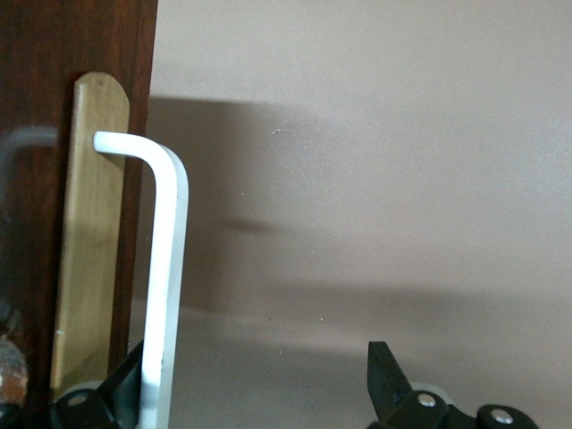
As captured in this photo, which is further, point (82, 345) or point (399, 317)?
point (399, 317)

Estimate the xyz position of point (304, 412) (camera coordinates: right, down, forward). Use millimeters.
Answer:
(12, 155, 276)

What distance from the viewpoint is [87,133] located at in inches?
4.76

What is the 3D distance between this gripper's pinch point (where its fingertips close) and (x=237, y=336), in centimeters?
12.4

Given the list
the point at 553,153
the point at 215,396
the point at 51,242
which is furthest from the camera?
the point at 215,396

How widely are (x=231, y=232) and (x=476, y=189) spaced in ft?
0.628

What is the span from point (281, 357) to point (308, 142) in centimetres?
17.1

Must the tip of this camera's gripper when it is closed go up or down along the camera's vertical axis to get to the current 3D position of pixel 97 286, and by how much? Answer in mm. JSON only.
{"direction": "up", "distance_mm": 36}

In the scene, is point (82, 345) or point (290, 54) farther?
point (290, 54)

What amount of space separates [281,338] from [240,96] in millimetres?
195

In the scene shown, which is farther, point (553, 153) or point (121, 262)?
point (553, 153)

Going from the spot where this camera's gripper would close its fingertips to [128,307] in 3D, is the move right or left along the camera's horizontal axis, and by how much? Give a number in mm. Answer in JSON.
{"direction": "left", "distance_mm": 65}

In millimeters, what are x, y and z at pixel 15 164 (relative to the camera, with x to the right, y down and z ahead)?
(-83, -16, 105)

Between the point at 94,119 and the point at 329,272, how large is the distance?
0.196m

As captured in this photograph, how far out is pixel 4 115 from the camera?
10.1cm

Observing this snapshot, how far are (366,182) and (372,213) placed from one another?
2.4 cm

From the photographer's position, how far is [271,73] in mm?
271

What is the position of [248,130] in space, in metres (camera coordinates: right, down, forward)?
(-0.032, -0.069, 0.274)

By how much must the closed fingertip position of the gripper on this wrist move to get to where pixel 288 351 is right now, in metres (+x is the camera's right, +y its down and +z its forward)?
(0.010, 0.044, 0.112)

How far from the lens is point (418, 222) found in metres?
0.264

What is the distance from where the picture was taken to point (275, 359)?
277 millimetres

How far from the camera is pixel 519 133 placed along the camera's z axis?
255 millimetres

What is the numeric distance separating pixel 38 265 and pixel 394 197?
22.5 centimetres

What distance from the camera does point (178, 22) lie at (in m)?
0.276

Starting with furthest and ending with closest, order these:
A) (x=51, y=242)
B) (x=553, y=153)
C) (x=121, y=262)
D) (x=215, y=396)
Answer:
1. (x=215, y=396)
2. (x=553, y=153)
3. (x=121, y=262)
4. (x=51, y=242)

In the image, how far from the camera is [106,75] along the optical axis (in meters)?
0.127

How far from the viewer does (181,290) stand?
283 millimetres
